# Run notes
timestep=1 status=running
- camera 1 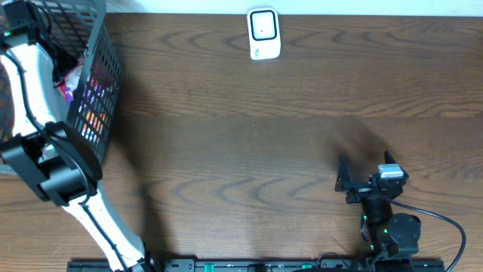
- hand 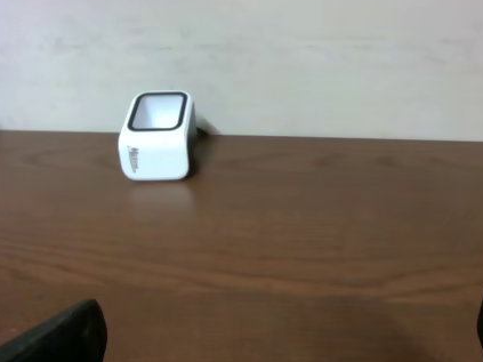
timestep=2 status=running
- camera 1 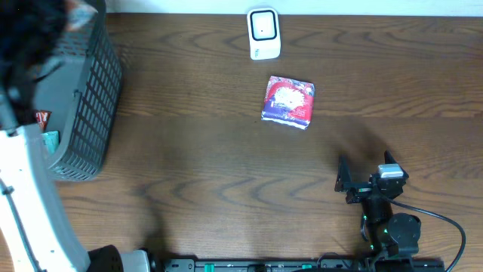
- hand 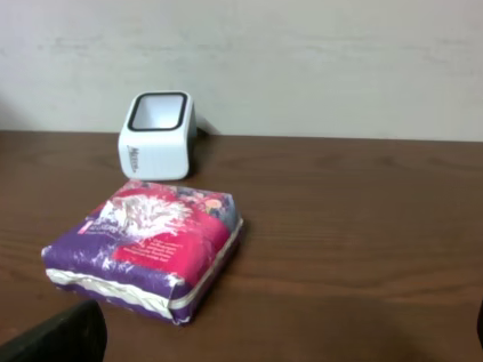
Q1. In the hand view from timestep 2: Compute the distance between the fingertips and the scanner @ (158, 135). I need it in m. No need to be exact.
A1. 0.41 meters

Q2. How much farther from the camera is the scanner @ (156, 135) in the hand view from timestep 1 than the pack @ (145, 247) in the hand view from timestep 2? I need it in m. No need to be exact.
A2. 0.17 meters

